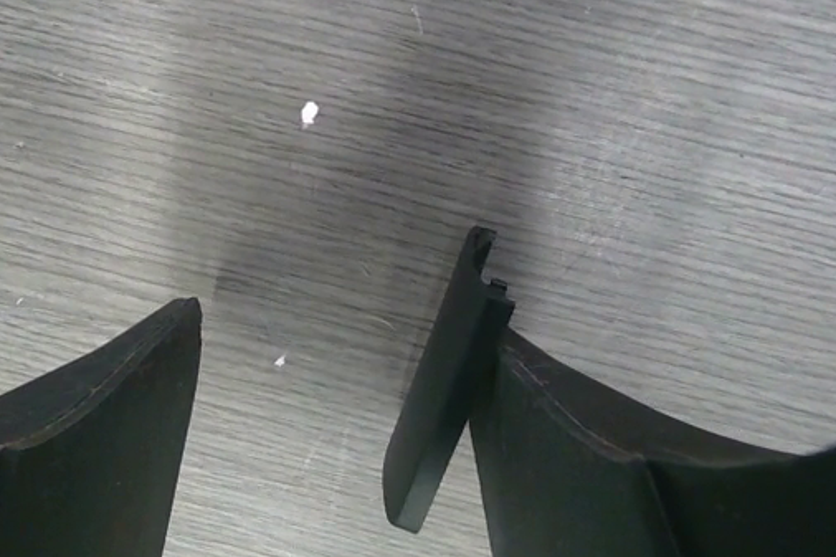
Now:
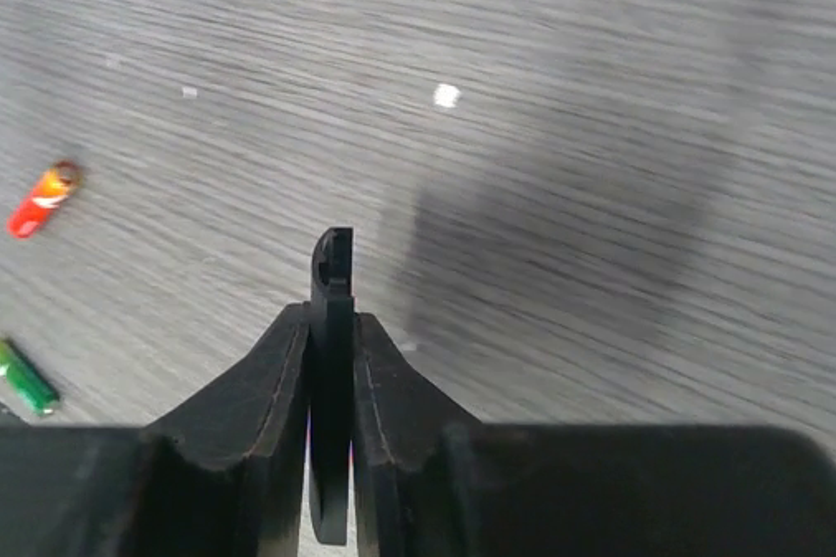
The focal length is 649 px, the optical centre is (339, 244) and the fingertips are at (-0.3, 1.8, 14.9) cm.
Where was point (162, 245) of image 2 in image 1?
out of view
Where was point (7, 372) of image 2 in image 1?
out of view
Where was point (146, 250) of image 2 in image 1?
out of view
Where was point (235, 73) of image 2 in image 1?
[39, 85]
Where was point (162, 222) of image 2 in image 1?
out of view
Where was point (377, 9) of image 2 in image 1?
[225, 20]
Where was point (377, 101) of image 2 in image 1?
[230, 118]
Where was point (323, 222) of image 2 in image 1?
[170, 248]
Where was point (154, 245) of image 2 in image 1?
out of view
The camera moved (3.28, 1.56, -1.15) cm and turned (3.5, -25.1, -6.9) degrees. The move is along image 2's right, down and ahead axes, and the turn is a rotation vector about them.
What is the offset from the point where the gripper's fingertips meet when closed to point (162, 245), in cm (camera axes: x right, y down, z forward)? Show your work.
In image 1: out of view, so can't triangulate
Depth ≈ 20.8 cm
Right of the camera = (x − centre x) × depth / focal length = (162 − 339) × 20.8 / 649 = -5.7 cm
Down from the camera = (y − centre y) × depth / focal length = (245 − 244) × 20.8 / 649 = 0.0 cm
Offset = (right, down, depth) − fingertips = (-5.7, 0.0, 20.8) − (-0.3, 1.8, 14.9) = (-5.4, -1.8, 5.9) cm
Between the fingers? no
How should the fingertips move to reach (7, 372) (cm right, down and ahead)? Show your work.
In image 1: out of view, so can't triangulate
Depth ≈ 27.2 cm
Right of the camera ≈ -14.1 cm
Down from the camera ≈ 5.4 cm
Offset = (right, down, depth) − fingertips = (-14.1, 5.4, 27.2) − (-0.3, 1.8, 14.9) = (-13.8, 3.6, 12.3) cm
Between the fingers? no
